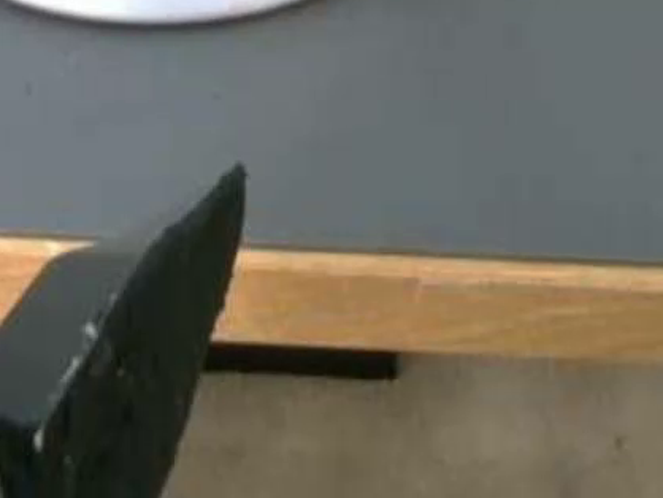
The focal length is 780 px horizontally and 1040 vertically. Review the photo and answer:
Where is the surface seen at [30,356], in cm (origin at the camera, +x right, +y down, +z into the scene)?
(-3.2, 0.9, 9.1)

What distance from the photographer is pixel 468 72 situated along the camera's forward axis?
0.262 metres

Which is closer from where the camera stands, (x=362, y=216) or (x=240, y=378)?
(x=362, y=216)

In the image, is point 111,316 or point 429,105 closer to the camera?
point 111,316

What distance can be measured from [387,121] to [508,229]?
0.052 meters

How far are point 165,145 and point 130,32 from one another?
5.3cm

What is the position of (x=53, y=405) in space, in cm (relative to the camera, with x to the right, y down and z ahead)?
(-2.7, 1.2, 8.5)

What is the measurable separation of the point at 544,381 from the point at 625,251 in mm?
986

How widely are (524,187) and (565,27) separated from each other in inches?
3.12

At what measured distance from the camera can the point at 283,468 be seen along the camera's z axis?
107.7cm

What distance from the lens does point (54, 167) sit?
9.24 inches

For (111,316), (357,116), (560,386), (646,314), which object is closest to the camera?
(111,316)

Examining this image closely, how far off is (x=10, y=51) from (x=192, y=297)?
184 mm

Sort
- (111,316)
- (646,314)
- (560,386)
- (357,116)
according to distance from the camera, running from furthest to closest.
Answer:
(560,386) → (357,116) → (646,314) → (111,316)

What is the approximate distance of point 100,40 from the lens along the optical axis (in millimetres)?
275

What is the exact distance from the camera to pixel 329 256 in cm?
21.1

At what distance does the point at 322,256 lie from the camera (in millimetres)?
212

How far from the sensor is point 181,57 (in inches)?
10.55

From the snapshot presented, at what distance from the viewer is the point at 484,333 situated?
21.5 centimetres

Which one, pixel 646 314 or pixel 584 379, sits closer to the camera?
pixel 646 314

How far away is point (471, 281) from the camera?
0.208m

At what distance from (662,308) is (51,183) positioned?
171 millimetres

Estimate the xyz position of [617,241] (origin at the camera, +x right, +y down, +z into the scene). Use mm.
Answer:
(80, -1, 209)
